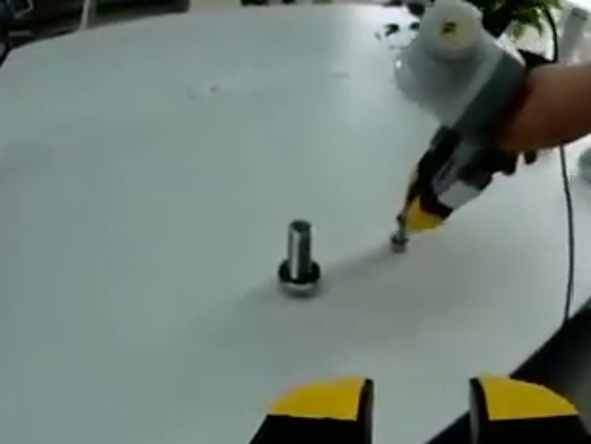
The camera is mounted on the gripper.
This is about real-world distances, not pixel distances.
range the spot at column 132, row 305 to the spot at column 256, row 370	0.124 metres
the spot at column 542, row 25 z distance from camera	0.888 metres
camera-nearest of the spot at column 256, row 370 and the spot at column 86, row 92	the spot at column 256, row 370
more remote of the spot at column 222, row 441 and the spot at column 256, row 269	the spot at column 256, row 269
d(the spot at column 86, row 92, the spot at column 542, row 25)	1.145 metres
